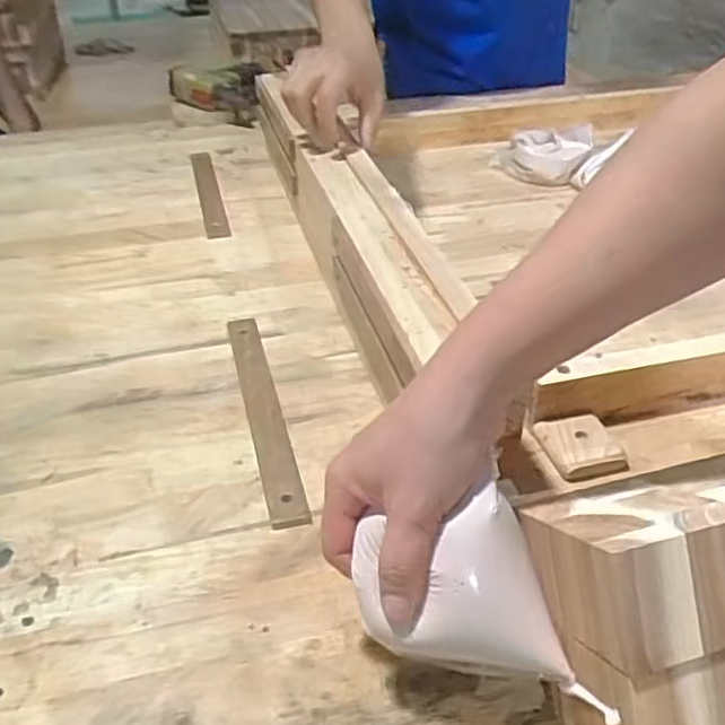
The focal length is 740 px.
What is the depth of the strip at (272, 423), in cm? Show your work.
Edge pixels: (245, 319), (292, 527)
Real size ≈ 16.4 cm
Size in pixels = √((292 - 245)² + (527 - 319)²) = 213 px
Distance from the camera = focal length × real size / size in pixels = 740 × 16.4 / 213 = 57.0 cm
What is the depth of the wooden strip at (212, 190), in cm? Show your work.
Edge pixels: (199, 152), (219, 238)
Real size ≈ 10.5 cm
Size in pixels = √((219 - 199)² + (238 - 152)²) = 88 px
Distance from the camera = focal length × real size / size in pixels = 740 × 10.5 / 88 = 88.3 cm
